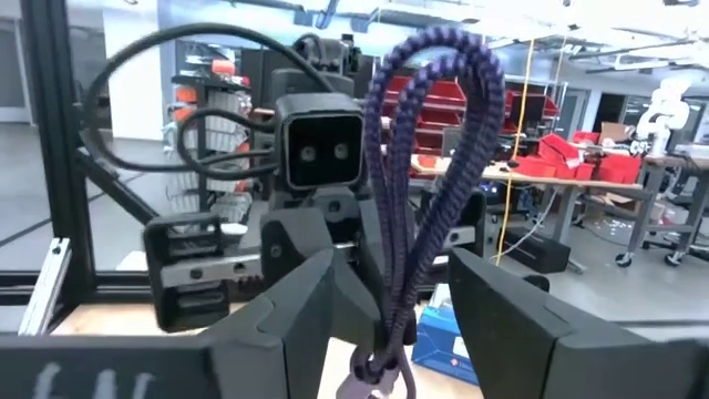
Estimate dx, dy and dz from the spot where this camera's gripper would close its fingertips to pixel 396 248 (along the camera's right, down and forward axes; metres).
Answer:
(0.001, -0.006, -0.015)

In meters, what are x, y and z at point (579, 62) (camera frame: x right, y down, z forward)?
(3.012, -1.837, 4.695)

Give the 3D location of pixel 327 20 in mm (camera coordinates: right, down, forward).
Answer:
(-312, -2200, 4335)

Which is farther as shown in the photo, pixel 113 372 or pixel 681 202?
pixel 681 202

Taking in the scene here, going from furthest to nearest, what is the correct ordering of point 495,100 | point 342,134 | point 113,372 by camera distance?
point 342,134 → point 495,100 → point 113,372

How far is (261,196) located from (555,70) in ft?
14.130

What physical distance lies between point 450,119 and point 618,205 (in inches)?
75.44

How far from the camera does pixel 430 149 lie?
3740 millimetres

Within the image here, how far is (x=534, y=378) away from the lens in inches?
2.46

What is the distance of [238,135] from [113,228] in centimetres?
112.3

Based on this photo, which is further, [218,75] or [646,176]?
[646,176]

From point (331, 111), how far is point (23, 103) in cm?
574.9

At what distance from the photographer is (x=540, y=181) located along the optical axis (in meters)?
2.379

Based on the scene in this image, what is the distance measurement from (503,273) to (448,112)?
394.4 cm

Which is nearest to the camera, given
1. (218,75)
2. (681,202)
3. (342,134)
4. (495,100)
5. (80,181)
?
(495,100)

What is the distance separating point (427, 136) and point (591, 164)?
1.611m

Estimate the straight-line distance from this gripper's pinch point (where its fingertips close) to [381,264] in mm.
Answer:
35

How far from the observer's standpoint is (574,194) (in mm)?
2812

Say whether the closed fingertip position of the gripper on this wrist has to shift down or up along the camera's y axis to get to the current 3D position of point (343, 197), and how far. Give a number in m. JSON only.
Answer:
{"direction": "up", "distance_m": 0.020}

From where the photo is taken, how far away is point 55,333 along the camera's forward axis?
0.459 meters

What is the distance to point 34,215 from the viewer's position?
265.4 cm

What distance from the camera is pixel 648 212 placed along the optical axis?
274.0cm

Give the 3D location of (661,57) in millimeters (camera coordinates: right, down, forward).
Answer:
(3876, -1806, 4439)

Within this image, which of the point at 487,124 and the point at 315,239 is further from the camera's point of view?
the point at 315,239

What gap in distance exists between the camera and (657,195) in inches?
111.24

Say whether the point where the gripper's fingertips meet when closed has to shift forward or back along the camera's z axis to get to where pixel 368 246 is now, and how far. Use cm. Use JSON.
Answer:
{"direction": "forward", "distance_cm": 4.7}

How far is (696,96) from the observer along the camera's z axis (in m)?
3.733
